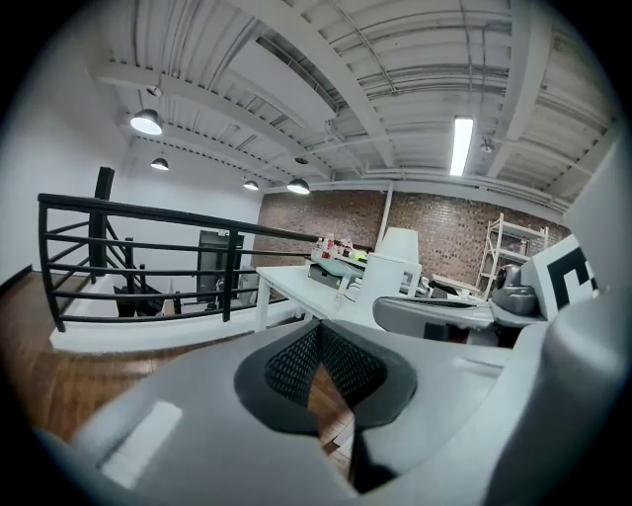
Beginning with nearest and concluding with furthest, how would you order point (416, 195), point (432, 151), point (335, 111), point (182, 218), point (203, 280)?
point (182, 218) → point (335, 111) → point (432, 151) → point (416, 195) → point (203, 280)

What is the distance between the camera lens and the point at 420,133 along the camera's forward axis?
56.59 inches

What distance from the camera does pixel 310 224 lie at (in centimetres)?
456.8

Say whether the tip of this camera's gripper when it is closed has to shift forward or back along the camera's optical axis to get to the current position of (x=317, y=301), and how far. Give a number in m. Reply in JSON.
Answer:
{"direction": "forward", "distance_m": 0.443}

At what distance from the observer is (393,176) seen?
2783 millimetres

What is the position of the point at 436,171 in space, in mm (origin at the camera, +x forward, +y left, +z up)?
(2064, -2167, 1403)

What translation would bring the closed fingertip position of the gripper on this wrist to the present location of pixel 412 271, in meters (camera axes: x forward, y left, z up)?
(0.337, -0.313, -0.020)

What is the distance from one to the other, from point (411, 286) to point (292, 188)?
316.0 cm

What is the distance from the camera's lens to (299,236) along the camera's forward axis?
1547 mm

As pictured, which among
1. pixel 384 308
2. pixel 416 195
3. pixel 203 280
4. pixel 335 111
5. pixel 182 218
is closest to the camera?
pixel 384 308

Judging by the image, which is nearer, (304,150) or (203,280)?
(304,150)

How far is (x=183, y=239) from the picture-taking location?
418.1 centimetres

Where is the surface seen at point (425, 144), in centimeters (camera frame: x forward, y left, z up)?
(195.1, -191.2, 184.4)

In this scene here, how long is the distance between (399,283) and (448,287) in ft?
4.212

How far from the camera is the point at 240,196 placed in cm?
539.1

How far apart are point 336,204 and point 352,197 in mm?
491

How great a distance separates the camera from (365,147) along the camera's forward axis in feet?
8.631

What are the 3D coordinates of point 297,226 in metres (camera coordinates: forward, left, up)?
(4.892, 0.620, 0.753)

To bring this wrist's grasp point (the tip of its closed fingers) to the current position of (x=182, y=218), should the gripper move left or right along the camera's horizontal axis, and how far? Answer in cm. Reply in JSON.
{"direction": "left", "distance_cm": 85.6}

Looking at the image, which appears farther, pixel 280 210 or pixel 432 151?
pixel 280 210

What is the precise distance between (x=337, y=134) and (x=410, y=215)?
2164mm

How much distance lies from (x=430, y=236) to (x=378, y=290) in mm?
2949

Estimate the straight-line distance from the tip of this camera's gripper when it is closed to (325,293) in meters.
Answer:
0.569

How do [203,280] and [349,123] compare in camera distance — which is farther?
[203,280]

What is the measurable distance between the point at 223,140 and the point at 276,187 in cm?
259.5

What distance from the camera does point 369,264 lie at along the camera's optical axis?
1.658 feet

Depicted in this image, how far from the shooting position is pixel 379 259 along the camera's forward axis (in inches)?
18.71
